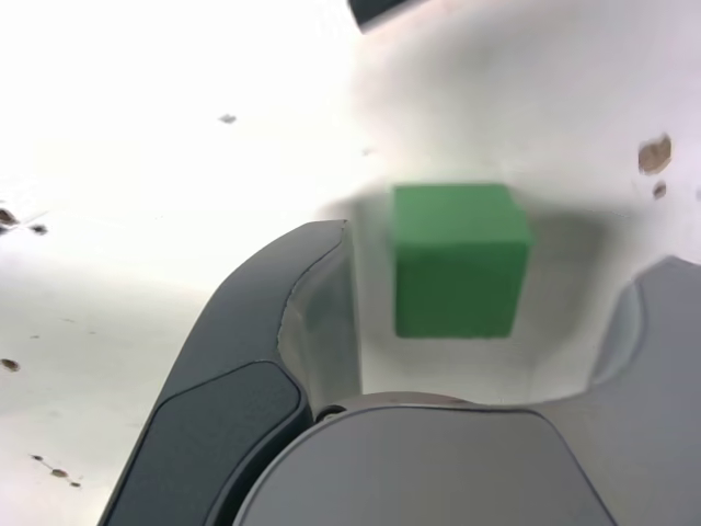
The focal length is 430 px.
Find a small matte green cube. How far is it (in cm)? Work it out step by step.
Position in the image: (480, 227)
Endpoints: (395, 260), (527, 260)
Apparent size = 527 - 395 = 132 px
Physical size ≈ 3.7 cm
Depth = focal length × physical size / apparent size = 430 × 3.7 / 132 = 12.1 cm
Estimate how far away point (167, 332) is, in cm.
21.2
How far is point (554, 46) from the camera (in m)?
0.13
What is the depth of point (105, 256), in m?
0.19
